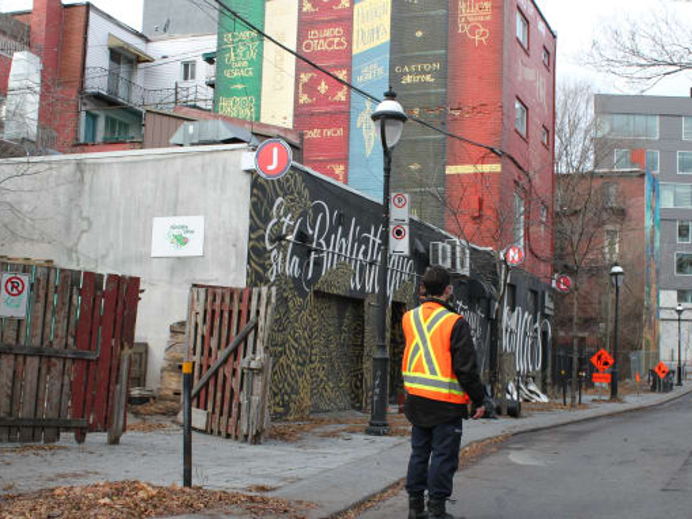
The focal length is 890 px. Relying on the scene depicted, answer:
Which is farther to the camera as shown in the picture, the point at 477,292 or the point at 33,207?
the point at 477,292

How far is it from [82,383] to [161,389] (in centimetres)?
350

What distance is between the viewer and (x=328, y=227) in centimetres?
1577

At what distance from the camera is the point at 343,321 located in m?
16.8

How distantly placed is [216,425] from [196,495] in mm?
4624

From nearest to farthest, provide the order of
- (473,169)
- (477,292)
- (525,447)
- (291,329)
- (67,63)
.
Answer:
(525,447)
(291,329)
(477,292)
(473,169)
(67,63)

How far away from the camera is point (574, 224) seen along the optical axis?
35916 millimetres

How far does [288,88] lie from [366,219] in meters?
15.4

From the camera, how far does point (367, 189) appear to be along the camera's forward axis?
98.3ft

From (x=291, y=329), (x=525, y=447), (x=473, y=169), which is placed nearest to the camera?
(x=525, y=447)

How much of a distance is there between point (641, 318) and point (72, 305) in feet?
146

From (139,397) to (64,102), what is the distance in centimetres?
1756

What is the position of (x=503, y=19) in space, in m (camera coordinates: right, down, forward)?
(5.08, -7.73, 28.31)

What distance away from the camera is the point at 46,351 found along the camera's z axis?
9251 millimetres

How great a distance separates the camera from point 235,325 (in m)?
11.1

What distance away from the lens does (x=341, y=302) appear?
16795 millimetres

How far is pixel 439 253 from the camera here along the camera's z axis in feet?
68.8

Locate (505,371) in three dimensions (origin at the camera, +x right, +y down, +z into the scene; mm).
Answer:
(3462, 2442, 19121)

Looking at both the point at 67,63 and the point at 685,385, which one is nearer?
the point at 67,63

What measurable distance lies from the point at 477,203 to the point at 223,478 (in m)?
20.6

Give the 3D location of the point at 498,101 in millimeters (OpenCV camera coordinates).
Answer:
(4899, -5096, 28275)

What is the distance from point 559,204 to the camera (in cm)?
3542

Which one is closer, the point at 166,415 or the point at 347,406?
the point at 166,415
